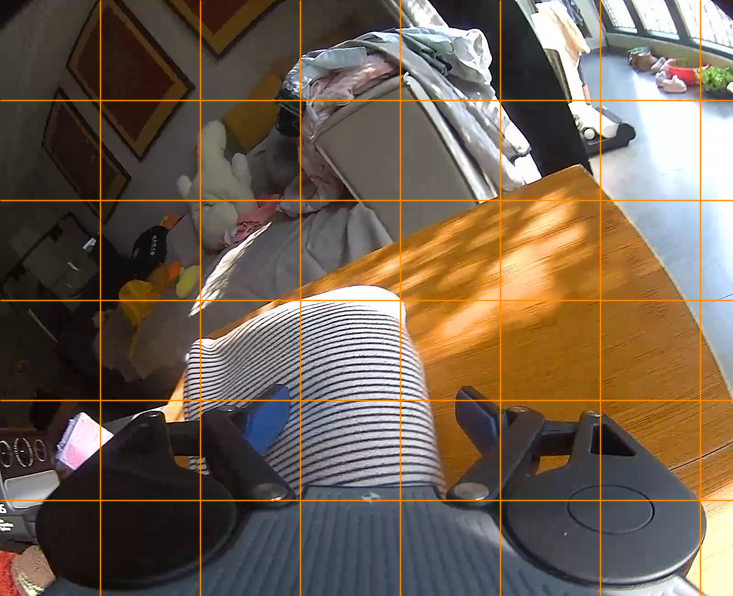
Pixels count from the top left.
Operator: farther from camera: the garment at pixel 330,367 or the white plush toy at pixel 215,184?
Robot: The white plush toy
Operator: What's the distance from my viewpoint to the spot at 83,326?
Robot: ~1.890m
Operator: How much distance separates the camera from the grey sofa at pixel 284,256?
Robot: ~0.885m
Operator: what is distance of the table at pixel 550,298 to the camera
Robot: ~0.186m
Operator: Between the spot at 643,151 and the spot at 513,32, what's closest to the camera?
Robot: The spot at 513,32
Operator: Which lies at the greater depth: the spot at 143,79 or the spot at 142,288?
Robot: The spot at 142,288
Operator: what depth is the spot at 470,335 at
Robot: ~0.206m
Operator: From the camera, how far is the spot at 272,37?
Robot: ~1.092m
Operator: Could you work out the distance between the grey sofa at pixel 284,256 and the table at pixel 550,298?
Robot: ~0.789m
